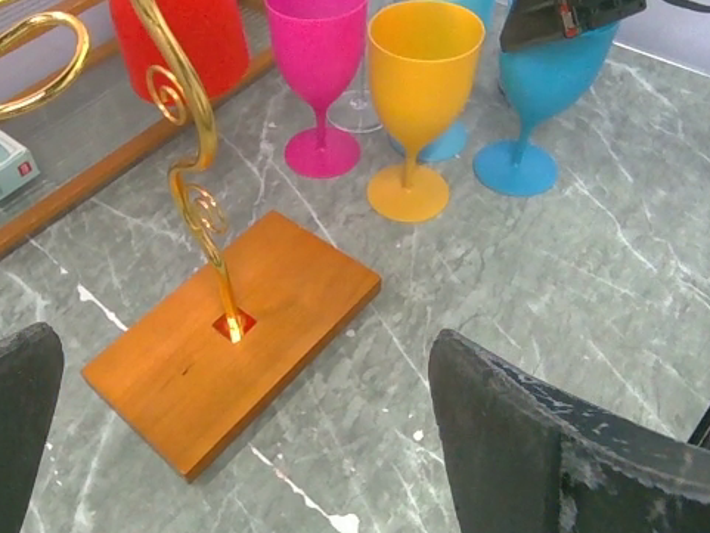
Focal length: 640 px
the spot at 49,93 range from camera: 0.176 m
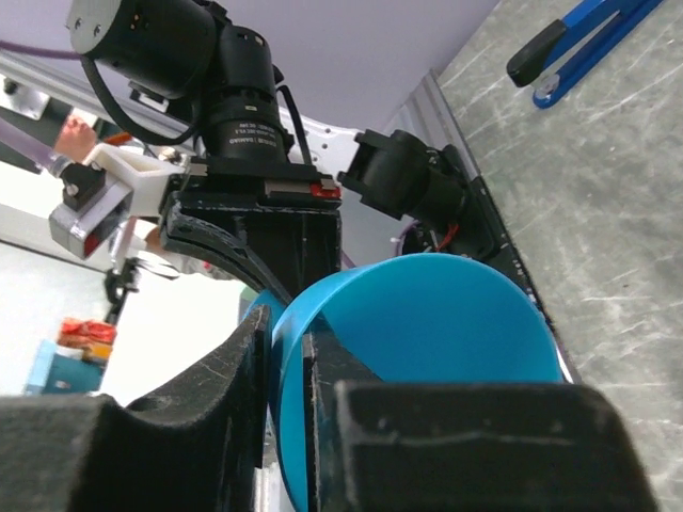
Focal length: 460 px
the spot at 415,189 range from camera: 0.514 m
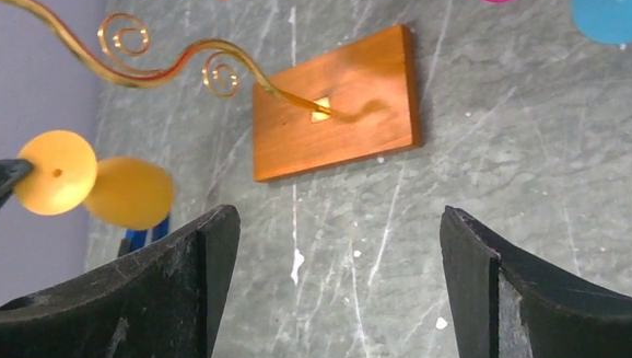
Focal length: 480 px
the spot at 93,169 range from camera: 0.430 m
